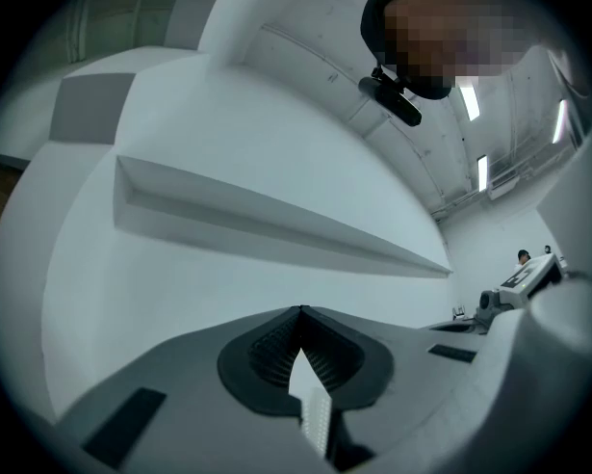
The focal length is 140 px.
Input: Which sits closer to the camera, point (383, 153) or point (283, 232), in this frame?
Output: point (283, 232)
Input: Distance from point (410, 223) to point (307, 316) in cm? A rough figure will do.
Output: 149
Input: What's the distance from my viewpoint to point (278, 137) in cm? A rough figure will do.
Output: 56
